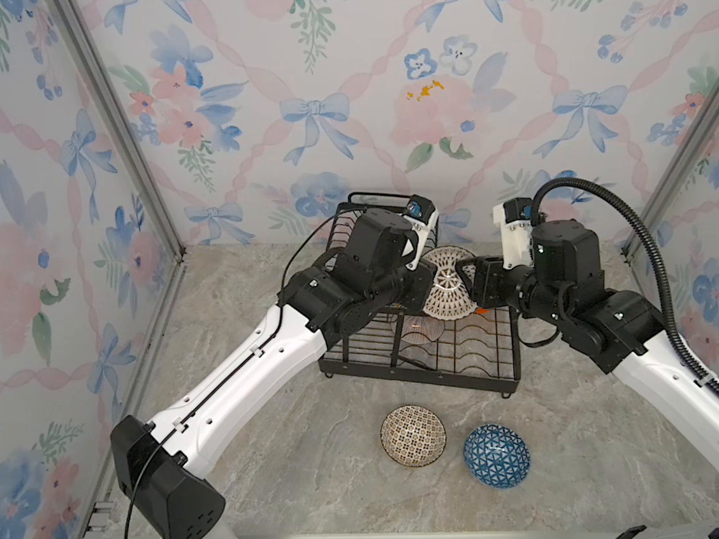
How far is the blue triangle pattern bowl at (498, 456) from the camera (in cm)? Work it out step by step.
Edges: (476, 477), (519, 434)
Physical size ≈ 11.0 cm
Size in pixels = √((519 − 476)² + (477 − 434)²) = 61 px
Focal length ≈ 480 px
Depth = focal length × physical size ÷ size in pixels = 480 × 11.0 ÷ 61 = 86.6 cm
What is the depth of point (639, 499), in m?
0.844
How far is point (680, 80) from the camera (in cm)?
93.2
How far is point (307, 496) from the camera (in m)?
0.845
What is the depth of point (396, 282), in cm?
60.7
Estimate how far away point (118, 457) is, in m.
0.446
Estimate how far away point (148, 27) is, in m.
0.854
